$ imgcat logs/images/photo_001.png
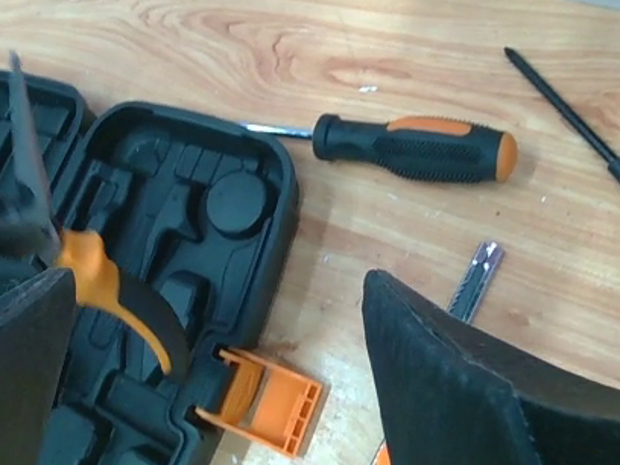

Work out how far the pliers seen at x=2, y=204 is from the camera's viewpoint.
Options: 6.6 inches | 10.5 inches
6.6 inches

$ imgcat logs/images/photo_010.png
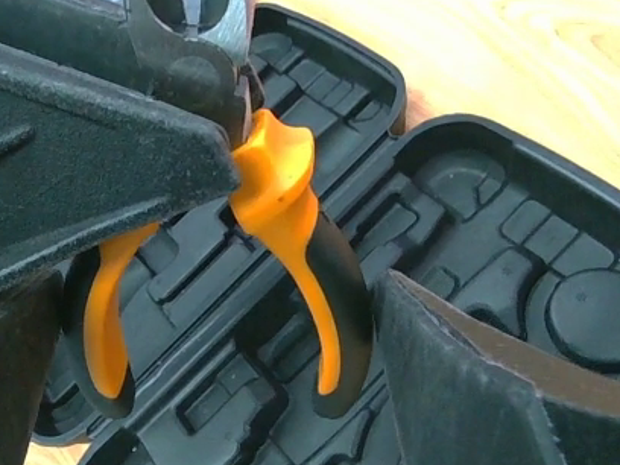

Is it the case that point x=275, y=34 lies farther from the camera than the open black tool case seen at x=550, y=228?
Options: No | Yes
Yes

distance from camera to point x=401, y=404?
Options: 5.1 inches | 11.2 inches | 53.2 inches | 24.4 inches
5.1 inches

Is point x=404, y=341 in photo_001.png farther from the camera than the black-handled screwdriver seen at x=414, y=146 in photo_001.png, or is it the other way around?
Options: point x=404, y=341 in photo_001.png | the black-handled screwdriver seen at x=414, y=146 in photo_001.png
the black-handled screwdriver seen at x=414, y=146 in photo_001.png

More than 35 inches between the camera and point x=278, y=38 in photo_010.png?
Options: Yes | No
No

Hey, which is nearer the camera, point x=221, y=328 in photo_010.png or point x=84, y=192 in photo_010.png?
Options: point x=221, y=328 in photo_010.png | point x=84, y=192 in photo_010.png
point x=84, y=192 in photo_010.png

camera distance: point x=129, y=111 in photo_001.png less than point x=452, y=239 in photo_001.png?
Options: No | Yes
No

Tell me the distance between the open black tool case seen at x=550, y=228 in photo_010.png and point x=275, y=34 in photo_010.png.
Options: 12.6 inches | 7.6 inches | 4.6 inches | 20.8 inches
7.6 inches

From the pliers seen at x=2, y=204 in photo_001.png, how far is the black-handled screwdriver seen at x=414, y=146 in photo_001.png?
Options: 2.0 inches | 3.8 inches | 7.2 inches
7.2 inches

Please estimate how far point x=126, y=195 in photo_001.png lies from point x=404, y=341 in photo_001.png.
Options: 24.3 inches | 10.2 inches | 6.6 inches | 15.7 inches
10.2 inches

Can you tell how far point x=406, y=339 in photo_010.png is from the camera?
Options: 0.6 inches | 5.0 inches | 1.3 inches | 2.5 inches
5.0 inches

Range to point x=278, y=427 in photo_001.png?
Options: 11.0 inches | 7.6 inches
11.0 inches

